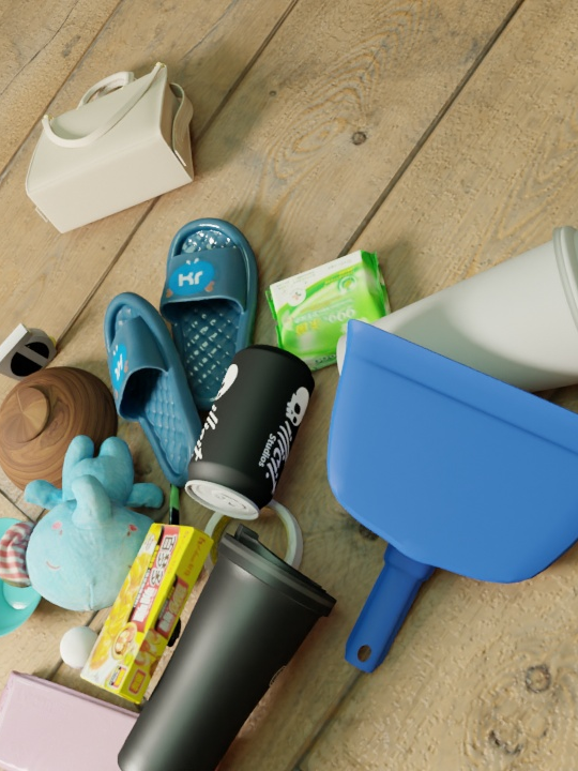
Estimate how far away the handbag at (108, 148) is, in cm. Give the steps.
Edge pixels: (25, 179), (192, 113)
True size across the view ≈ 20.7 cm
Size in pixels = √((192 - 25)² + (179 - 113)²) = 180 px
Focal length ≈ 980 px
Distance = focal length · true size / size in pixels = 980 · 20.7 / 180 = 112.7 cm
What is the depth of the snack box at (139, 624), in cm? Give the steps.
Edge pixels: (187, 525), (110, 693)
True size across the view ≈ 16.0 cm
Size in pixels = √((187 - 110)² + (693 - 525)²) = 185 px
Distance = focal length · true size / size in pixels = 980 · 16.0 / 185 = 84.8 cm
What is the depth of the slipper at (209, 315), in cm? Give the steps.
Edge pixels: (225, 220), (199, 412)
True size across the view ≈ 19.5 cm
Size in pixels = √((225 - 199)² + (412 - 220)²) = 194 px
Distance = focal length · true size / size in pixels = 980 · 19.5 / 194 = 98.5 cm
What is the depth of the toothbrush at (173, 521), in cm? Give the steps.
Edge pixels: (173, 484), (175, 643)
True size across the view ≈ 14.6 cm
Size in pixels = √((175 - 173)² + (643 - 484)²) = 159 px
Distance = focal length · true size / size in pixels = 980 · 14.6 / 159 = 90.0 cm
